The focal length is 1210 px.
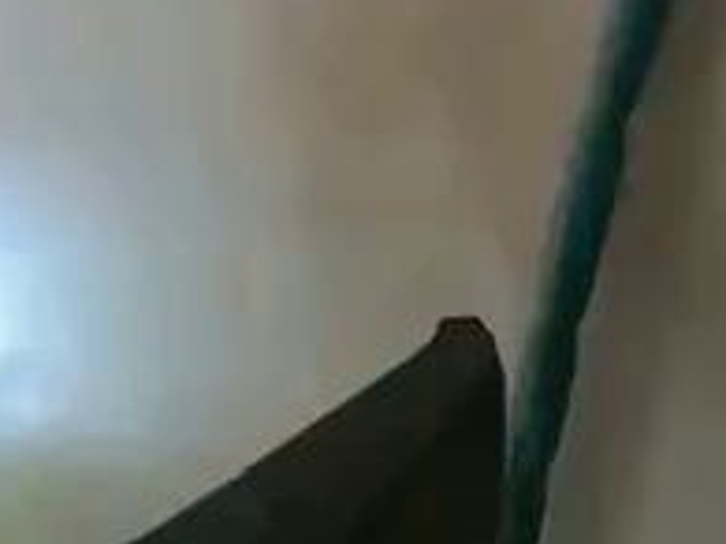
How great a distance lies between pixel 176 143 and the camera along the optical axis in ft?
0.449

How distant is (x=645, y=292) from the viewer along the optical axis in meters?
0.114

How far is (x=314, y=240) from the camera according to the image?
0.433ft

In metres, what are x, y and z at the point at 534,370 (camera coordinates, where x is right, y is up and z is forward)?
(0.017, -0.010, 0.121)

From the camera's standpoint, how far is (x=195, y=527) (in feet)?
0.238

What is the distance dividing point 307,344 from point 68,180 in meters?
0.034

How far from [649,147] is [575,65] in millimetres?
10

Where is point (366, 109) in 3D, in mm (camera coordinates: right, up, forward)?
(1, 16, 123)

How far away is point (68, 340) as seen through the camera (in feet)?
0.512

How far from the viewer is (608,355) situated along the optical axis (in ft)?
0.390

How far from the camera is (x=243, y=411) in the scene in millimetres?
146

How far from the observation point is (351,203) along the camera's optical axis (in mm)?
128

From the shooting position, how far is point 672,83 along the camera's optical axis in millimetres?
105

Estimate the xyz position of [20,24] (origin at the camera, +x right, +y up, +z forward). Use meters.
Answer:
(-0.037, 0.028, 0.142)
